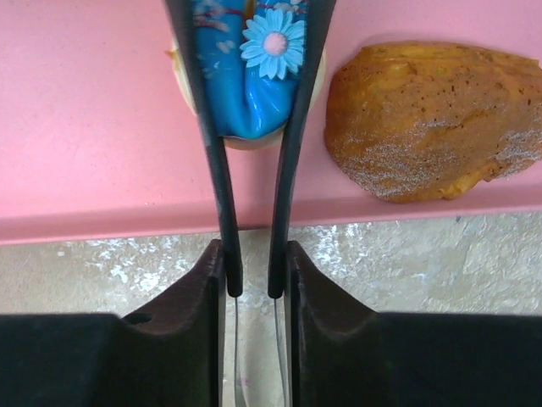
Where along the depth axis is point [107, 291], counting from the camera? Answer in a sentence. The camera is separated from point [107, 291] by 17.2 cm.
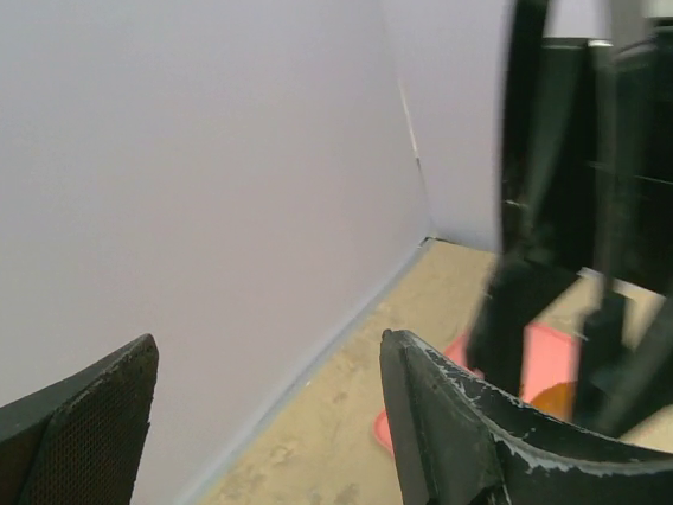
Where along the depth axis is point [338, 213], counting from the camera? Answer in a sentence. The camera is separated from point [338, 213] by 89.4 cm.
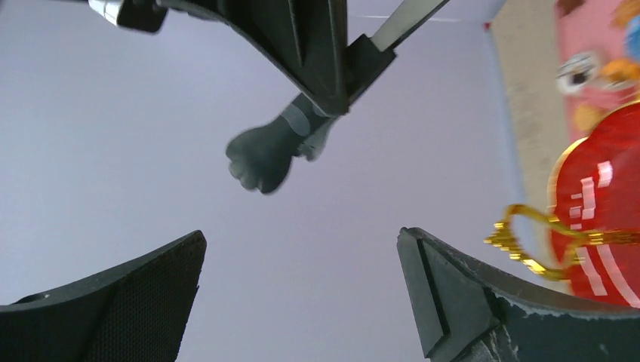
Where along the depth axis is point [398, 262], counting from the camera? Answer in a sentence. The camera is separated from point [398, 262] by 64.8 cm.
